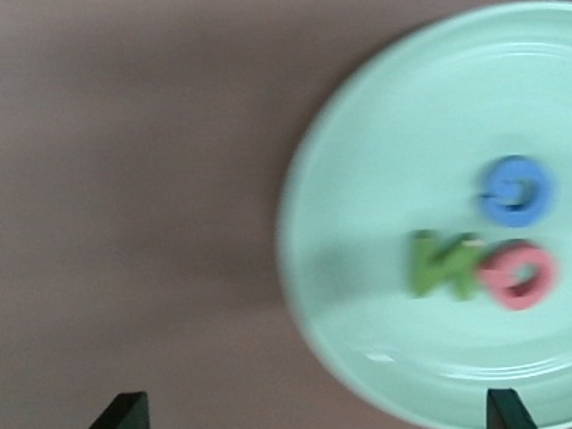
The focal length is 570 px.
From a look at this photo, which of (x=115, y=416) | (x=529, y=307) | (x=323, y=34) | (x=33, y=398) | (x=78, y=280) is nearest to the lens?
(x=115, y=416)

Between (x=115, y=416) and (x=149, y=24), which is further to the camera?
(x=149, y=24)

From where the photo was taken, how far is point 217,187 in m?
0.26

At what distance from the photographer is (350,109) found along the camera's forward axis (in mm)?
222

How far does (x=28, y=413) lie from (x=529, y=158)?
28.4 cm

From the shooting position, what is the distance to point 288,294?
0.28 metres

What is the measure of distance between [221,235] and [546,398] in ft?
0.56

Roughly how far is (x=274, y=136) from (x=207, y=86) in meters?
0.04

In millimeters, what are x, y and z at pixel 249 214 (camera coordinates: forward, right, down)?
(263, -16, 0)

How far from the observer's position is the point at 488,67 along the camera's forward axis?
0.716 ft

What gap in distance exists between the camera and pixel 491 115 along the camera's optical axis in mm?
228

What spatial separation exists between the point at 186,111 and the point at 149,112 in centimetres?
1.6

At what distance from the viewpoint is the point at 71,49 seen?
0.24 meters

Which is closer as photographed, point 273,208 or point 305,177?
point 305,177

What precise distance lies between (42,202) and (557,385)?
25.5 cm

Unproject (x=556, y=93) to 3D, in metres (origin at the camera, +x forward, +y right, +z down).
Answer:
(0.221, 0.111, -0.050)

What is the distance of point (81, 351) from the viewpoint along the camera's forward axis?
11.89 inches

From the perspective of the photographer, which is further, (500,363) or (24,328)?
(24,328)

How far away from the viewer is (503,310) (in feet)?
0.85

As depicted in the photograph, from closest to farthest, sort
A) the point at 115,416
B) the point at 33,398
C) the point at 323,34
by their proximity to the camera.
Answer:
the point at 115,416 < the point at 323,34 < the point at 33,398

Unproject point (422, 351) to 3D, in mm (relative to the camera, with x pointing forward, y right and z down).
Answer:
(269, 65, 65)

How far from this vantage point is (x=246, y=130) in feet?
0.82

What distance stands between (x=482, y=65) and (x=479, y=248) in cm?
8.1
